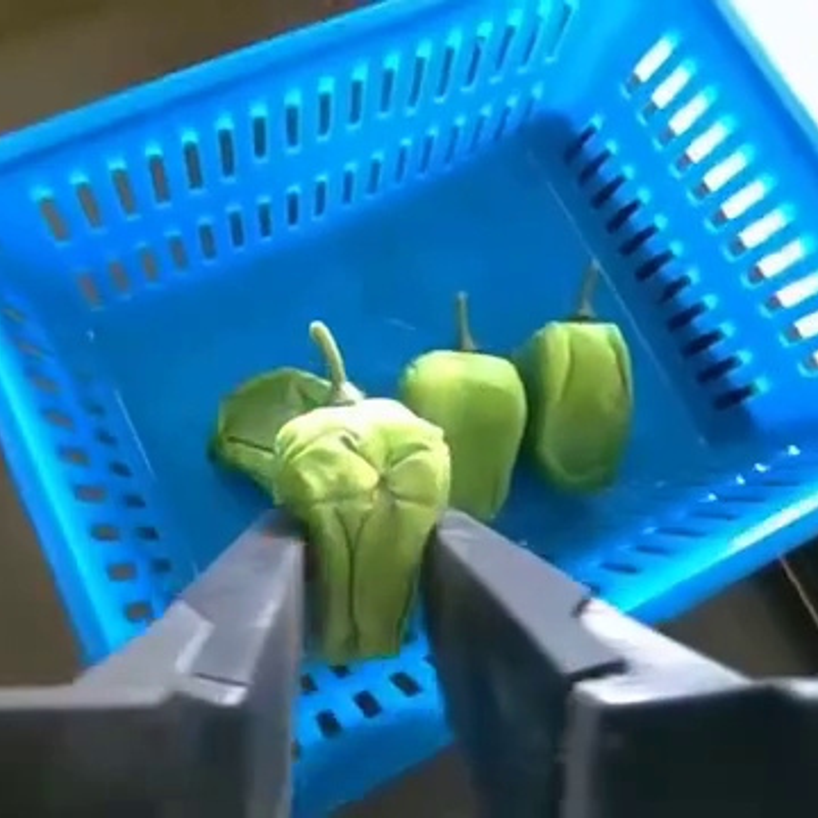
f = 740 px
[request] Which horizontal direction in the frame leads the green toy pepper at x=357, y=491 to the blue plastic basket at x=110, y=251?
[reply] left
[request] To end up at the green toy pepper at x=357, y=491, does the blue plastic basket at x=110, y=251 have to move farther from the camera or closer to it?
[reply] closer
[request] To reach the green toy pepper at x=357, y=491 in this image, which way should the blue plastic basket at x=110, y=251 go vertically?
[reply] down
